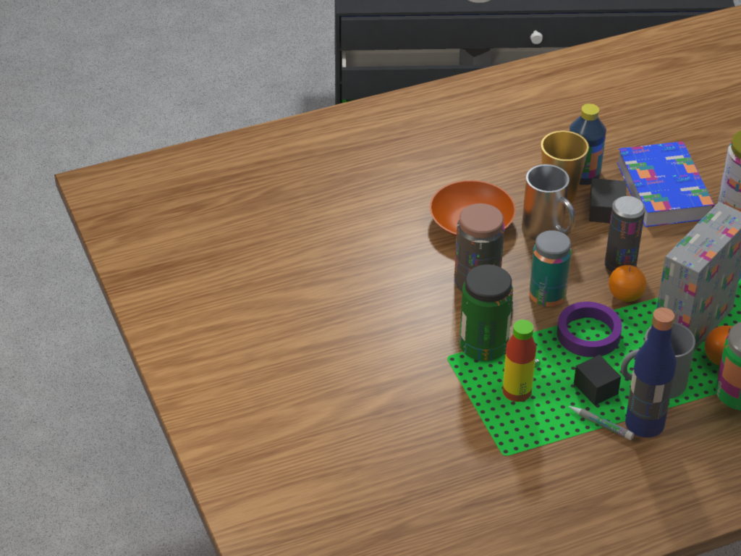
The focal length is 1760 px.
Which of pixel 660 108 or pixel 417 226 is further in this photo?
pixel 660 108

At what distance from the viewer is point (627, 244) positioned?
9.387 feet

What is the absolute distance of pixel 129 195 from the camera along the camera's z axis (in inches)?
120.03

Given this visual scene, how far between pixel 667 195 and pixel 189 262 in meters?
0.82

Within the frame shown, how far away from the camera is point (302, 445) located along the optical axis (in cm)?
263.9

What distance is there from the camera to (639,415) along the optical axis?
2.63 m

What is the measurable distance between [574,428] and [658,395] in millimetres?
148

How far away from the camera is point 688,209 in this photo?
2994mm

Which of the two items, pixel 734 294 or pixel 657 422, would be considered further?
pixel 734 294

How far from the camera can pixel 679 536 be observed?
99.30 inches

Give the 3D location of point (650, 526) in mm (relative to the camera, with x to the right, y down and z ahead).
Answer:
(402, 358, 2534)

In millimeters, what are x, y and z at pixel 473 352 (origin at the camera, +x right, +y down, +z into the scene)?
(161, 116, 2753)

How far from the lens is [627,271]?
283.9 centimetres

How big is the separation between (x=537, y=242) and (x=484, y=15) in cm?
129.5

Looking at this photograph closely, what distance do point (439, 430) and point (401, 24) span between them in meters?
1.53

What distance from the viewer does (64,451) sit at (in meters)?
3.65

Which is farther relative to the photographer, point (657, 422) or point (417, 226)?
point (417, 226)
